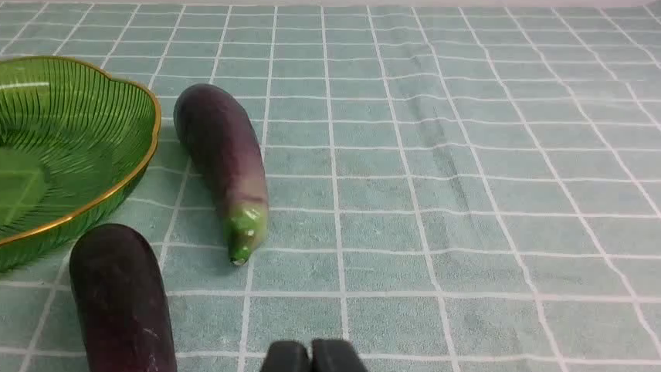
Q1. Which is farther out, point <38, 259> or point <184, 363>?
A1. point <38, 259>

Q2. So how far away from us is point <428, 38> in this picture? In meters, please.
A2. 0.701 metres

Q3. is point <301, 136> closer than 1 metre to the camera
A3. yes

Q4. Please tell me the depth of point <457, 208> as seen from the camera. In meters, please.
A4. 0.437 metres

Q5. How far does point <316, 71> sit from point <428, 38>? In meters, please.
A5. 0.143 metres

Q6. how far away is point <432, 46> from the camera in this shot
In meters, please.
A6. 0.680 metres

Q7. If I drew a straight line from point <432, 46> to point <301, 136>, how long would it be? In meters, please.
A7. 0.227 metres

